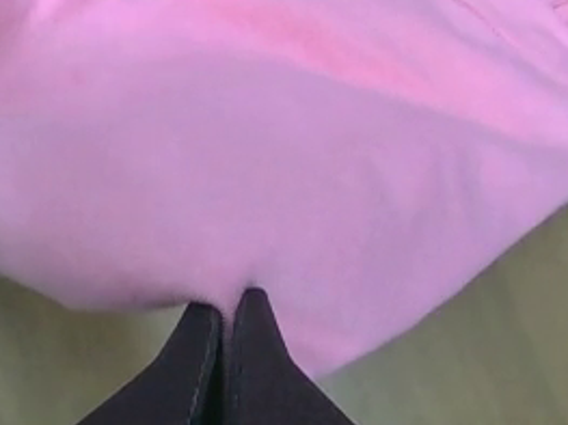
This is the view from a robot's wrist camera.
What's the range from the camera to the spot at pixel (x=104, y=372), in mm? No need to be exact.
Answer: 273
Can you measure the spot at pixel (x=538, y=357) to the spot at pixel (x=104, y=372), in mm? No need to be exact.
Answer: 151
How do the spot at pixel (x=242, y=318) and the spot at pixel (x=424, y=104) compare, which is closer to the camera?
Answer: spot at pixel (x=242, y=318)
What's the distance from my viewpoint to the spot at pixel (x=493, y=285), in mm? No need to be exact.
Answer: 302
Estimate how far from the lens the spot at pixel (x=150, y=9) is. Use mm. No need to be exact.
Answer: 248
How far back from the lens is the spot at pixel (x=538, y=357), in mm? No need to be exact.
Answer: 305
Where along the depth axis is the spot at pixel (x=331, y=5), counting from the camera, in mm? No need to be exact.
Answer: 261
